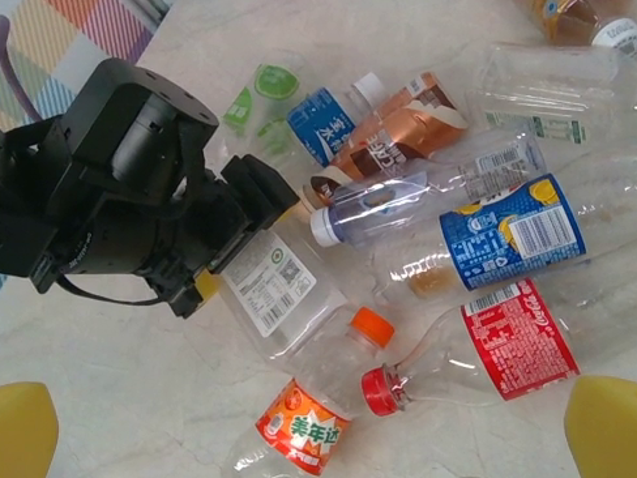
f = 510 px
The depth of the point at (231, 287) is 43.0 cm.
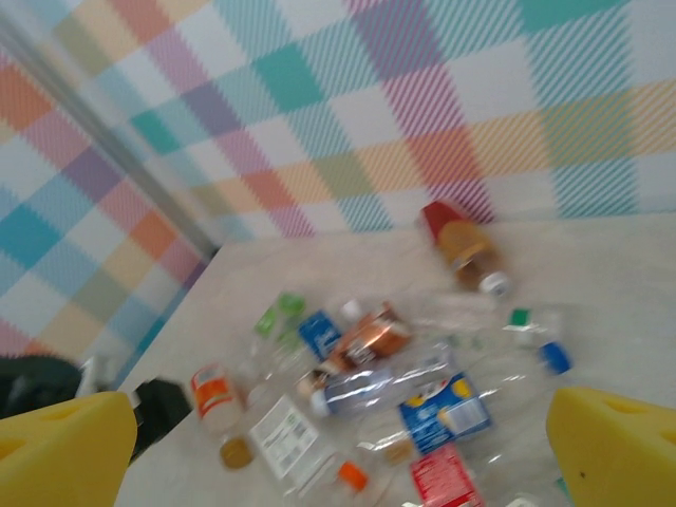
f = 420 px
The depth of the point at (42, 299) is 75.1 cm.
